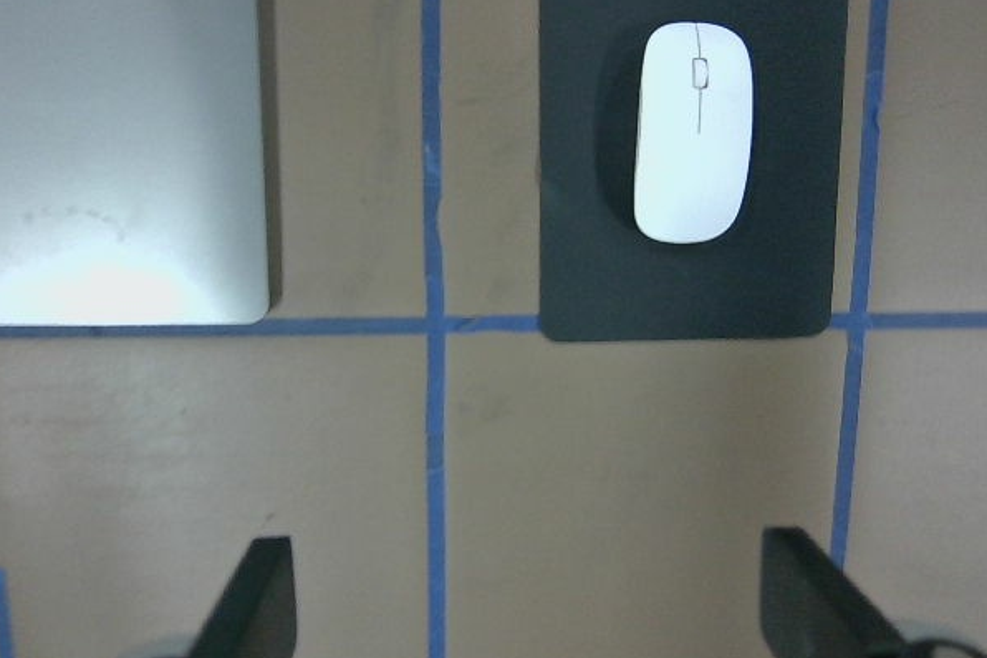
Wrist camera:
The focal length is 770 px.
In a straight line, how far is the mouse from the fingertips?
Approx. 0.291 metres

